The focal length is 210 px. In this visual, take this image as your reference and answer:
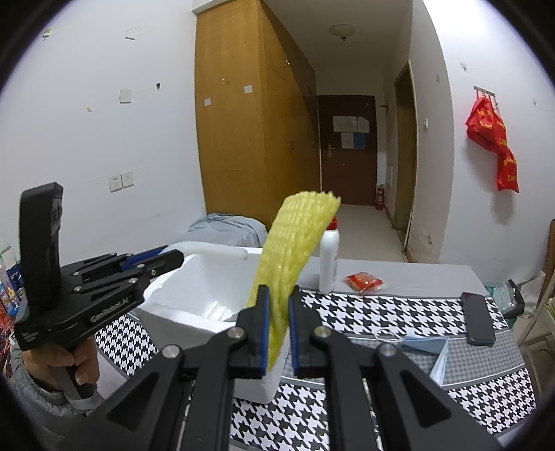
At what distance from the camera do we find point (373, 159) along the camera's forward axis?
3318 mm

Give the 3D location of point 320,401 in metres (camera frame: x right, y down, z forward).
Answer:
(0.061, 0.234, 0.228)

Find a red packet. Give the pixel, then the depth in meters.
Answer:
[364, 282], 0.448 meters

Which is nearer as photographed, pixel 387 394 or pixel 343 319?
pixel 387 394

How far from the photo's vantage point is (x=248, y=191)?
5.121ft

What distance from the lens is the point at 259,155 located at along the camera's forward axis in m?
1.42

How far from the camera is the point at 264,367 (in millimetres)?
65

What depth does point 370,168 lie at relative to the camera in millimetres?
3399

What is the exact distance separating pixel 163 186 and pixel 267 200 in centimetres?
75.8

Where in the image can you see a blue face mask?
(423, 345)

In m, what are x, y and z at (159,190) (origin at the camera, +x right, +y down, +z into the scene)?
(-0.790, -0.303, 1.247)

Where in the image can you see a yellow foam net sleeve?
[291, 250]

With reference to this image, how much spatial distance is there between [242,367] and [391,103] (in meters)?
3.42

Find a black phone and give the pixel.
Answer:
[480, 323]

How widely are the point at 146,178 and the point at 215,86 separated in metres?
0.88

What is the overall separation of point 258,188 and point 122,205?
95.0 centimetres

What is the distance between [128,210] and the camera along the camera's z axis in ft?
3.36

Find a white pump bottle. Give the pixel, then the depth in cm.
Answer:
(329, 260), 42.5 cm

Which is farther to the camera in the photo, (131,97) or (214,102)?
(214,102)

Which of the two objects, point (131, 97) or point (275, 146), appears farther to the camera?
point (275, 146)

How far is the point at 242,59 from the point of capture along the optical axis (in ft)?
3.74

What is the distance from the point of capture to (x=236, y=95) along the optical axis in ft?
4.20
